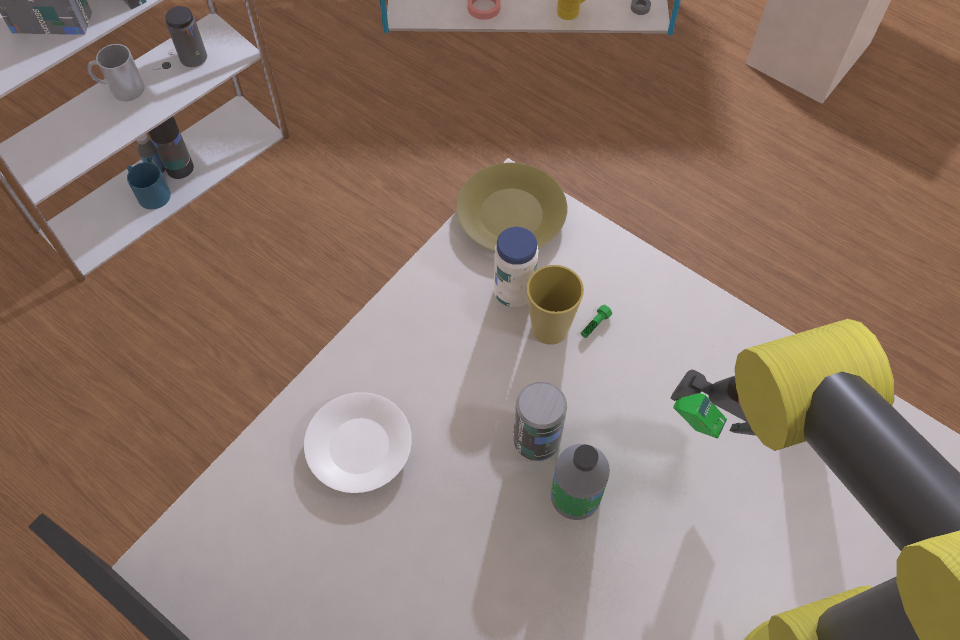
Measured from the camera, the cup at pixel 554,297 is 1.40 m away.
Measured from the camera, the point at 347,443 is 1.33 m away.
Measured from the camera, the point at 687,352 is 1.41 m away.
